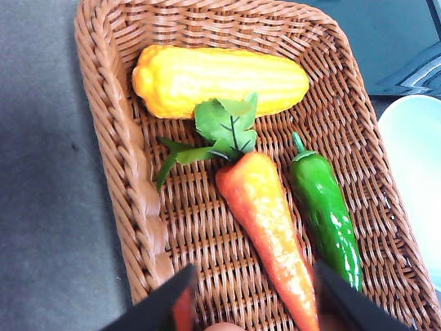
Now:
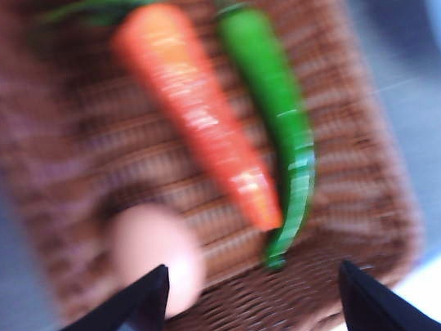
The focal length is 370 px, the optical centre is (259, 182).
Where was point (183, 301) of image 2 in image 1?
out of view
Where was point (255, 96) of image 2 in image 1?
[313, 224]
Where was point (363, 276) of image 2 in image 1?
on the gripper
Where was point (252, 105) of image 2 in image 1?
[308, 230]
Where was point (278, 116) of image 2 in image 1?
[335, 243]
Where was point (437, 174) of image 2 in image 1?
out of view
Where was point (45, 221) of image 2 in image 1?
out of view
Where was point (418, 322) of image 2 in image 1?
on the gripper
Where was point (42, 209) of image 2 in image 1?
hidden
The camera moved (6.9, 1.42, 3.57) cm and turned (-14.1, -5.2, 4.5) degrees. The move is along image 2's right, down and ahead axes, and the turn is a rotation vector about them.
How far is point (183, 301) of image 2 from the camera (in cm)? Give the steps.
Match in image 1: out of view, so can't triangulate
Depth by eye ≈ 19.8 cm
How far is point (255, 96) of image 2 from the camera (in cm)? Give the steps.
Match in image 1: (313, 224)
Lens distortion: small
With the camera's turn undone = (313, 224) rotated by (14.1, 5.2, -4.5) degrees = (348, 127)
Parallax in x = 348 - 255 = 93 px
Pixels from centre = 348 - 259 = 89 px
Depth = (focal length · move right - pixels from centre · move ahead) / parallax = (370 · 6.9 - 89 · 3.57) / 93 = (2553 - 317.73) / 93 = 2235.27 / 93 = 24.0 cm
